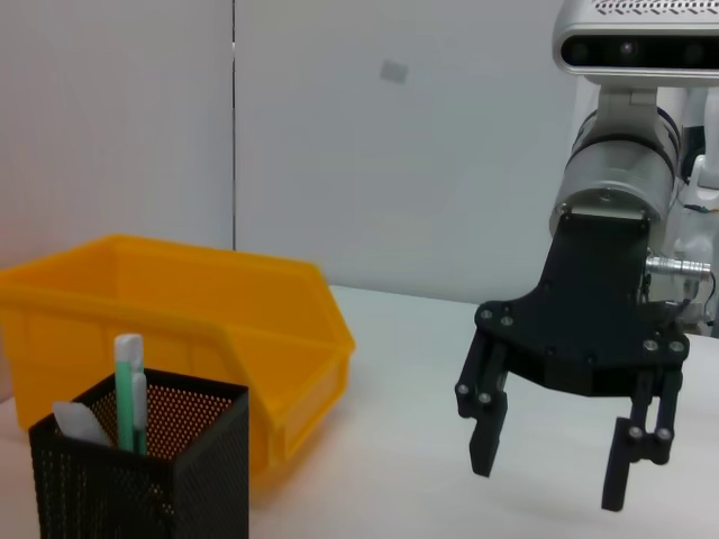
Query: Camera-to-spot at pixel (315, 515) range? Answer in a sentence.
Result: Looking through the camera, the spot at pixel (315, 515) is about 0.421 meters away.
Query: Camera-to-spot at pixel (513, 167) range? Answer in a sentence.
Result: Looking through the camera, the spot at pixel (513, 167) is about 0.788 meters away.
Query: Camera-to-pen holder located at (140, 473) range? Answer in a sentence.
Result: Looking through the camera, the pen holder located at (140, 473) is about 0.283 meters away.
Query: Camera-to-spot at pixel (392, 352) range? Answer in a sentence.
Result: Looking through the camera, the spot at pixel (392, 352) is about 0.670 meters away.
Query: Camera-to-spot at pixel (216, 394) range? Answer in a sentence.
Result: Looking through the camera, the spot at pixel (216, 394) is about 0.345 meters away.
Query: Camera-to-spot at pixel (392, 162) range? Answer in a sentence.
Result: Looking through the camera, the spot at pixel (392, 162) is about 0.822 meters away.
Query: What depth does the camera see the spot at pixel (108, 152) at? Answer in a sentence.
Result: The spot at pixel (108, 152) sits 0.627 meters from the camera.
